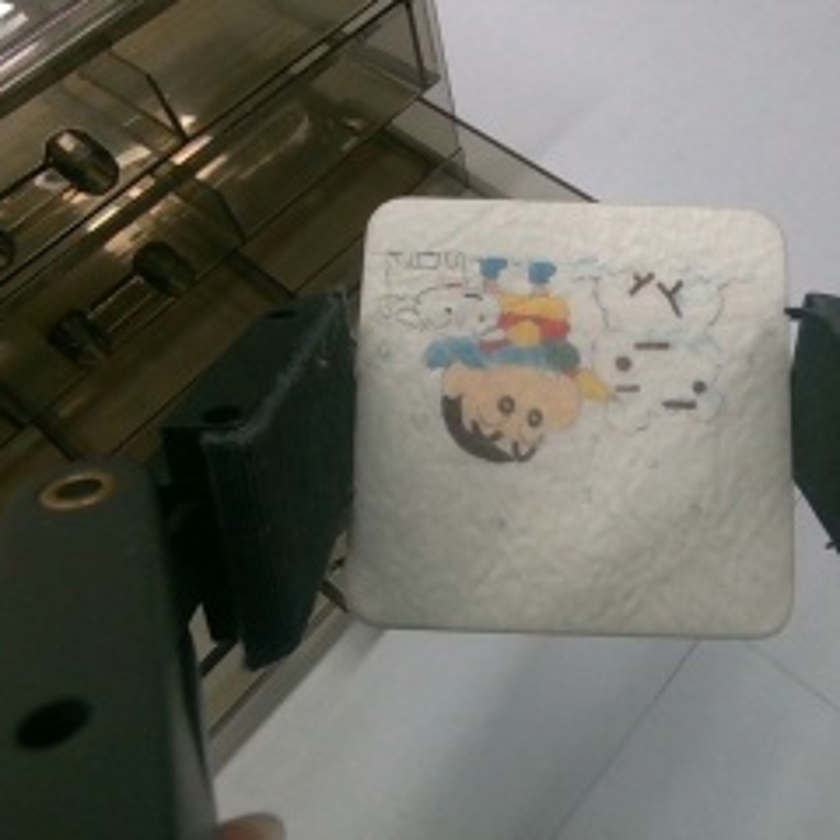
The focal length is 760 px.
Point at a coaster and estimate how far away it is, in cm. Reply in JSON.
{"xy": [575, 498], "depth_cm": 10.6}
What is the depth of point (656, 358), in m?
0.110
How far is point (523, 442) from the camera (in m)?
0.107
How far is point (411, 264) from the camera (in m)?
0.112
